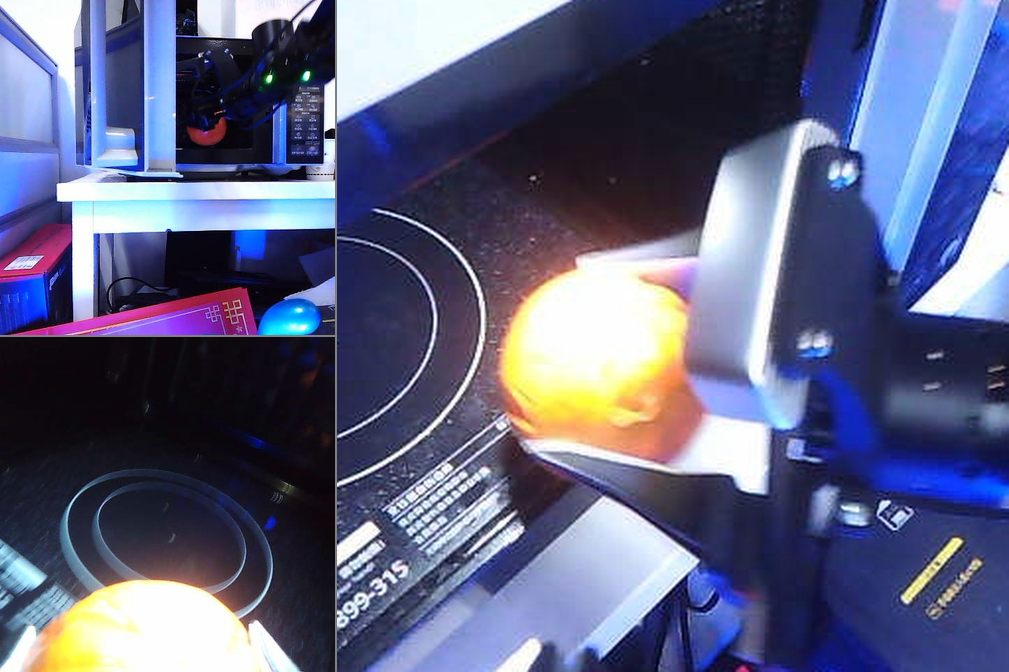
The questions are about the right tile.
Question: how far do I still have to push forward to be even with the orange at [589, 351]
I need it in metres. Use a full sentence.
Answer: Ignoring sideways offset, the orange at [589, 351] is ahead of the fingertips along the tool axis by 0.174 metres.

